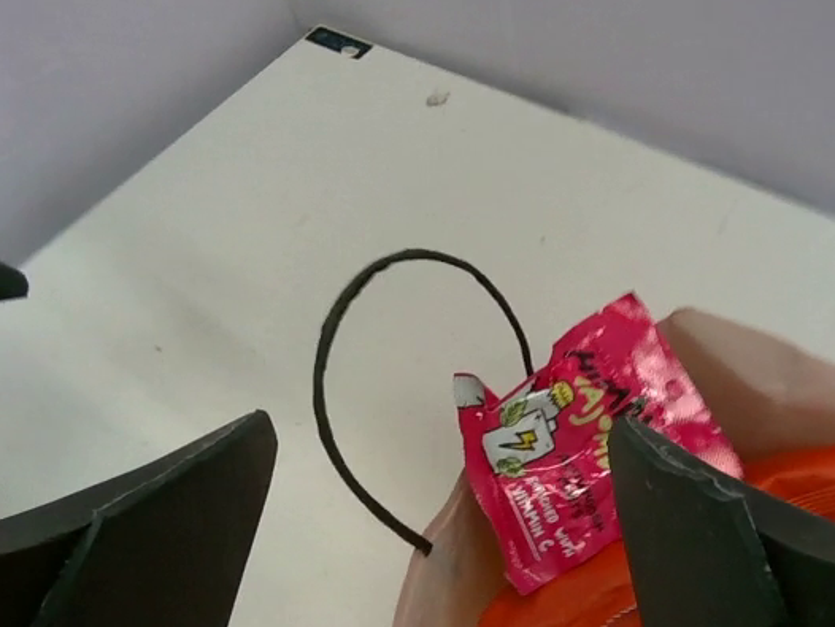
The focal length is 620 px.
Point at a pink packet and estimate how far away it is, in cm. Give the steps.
Pixel: (535, 445)
Edges: (475, 494), (687, 377)
Size in the image = √((687 − 475)² + (494 − 377)²) = 242 px
Actual size ≈ 9.9 cm
Distance = focal length × actual size ÷ size in the image = 620 × 9.9 ÷ 242 = 25.4 cm
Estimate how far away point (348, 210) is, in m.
0.697
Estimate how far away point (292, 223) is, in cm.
70.1
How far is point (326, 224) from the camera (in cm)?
69.1
